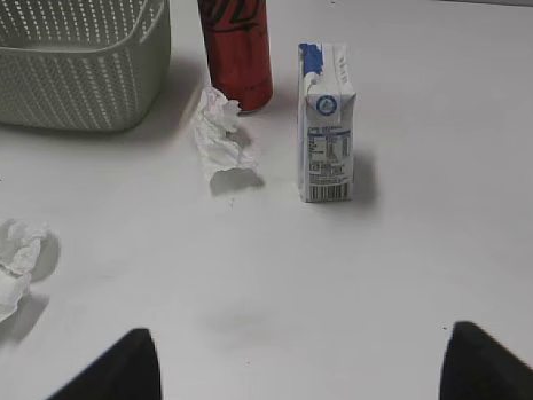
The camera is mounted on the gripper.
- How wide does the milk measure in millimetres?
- 38 mm.
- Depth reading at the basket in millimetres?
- 432 mm.
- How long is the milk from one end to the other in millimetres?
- 118 mm.
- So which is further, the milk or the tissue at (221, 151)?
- The tissue.
